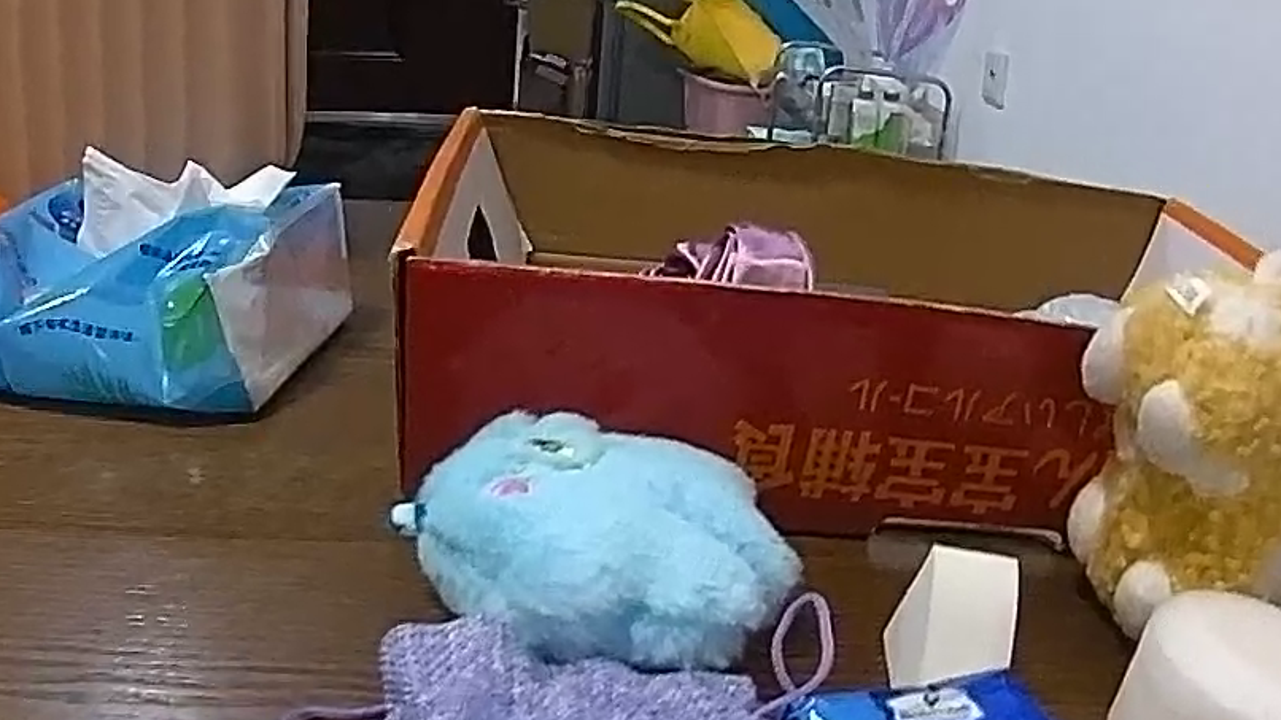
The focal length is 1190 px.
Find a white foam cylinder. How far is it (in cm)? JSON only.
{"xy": [1232, 717], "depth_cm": 21.1}
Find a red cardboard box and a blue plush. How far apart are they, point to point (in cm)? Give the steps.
Red cardboard box: at (655, 367), depth: about 29.9 cm
Blue plush: at (596, 542), depth: about 24.8 cm
Difference across the image: about 4.8 cm
Depth difference = 29.9 - 24.8 = 5.1 cm
Distance = sqrt(difference across the image^2 + depth difference^2) = sqrt(4.8^2 + 5.1^2) = 7.0 cm
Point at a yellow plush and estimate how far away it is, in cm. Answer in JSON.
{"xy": [1200, 431], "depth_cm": 23.2}
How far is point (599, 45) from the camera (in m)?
2.91
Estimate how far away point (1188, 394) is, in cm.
23.3
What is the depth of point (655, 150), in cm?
48.8
